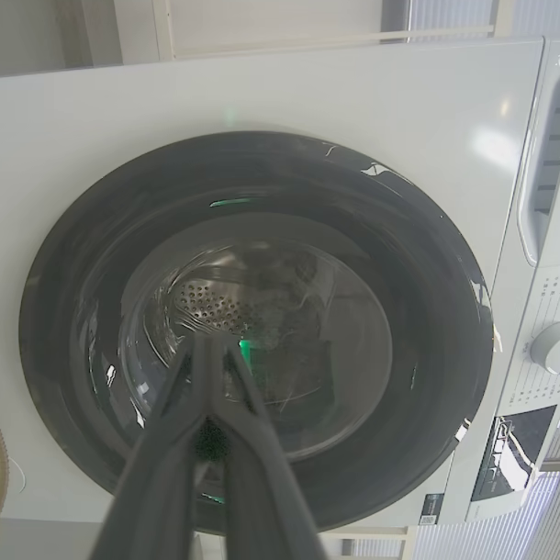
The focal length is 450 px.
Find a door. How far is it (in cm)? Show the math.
Position in the image: (63, 309)
Endpoints: (26, 282), (490, 363)
Apparent span = √((490 - 26)² + (363 - 282)²) = 471 px
Real span ≈ 47.7 cm
Depth = focal length × real span / apparent span = 450 × 47.7 / 471 = 45.6 cm
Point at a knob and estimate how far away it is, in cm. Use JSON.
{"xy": [559, 347], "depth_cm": 48.6}
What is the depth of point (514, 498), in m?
0.612
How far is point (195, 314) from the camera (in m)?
0.549
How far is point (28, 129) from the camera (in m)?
0.417
